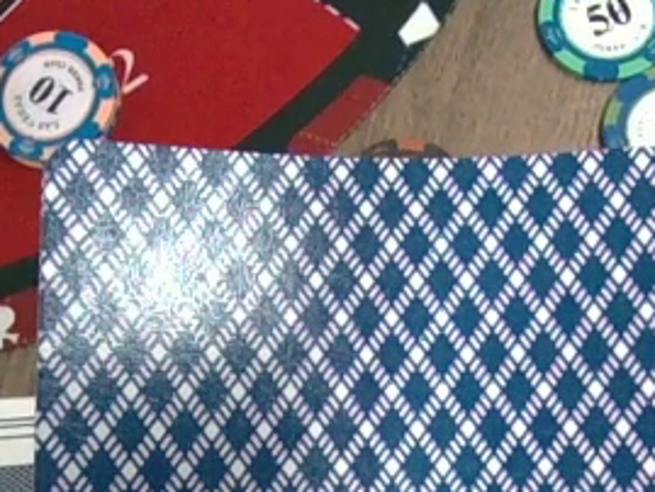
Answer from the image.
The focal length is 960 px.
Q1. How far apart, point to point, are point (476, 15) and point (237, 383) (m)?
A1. approx. 0.233 m

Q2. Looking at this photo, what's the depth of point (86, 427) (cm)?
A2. approx. 7.3 cm

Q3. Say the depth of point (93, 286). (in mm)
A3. approx. 76 mm

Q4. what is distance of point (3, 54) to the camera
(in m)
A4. approx. 0.299 m

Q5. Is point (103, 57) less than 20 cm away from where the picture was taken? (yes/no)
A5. no

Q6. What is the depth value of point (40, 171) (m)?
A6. approx. 0.296 m

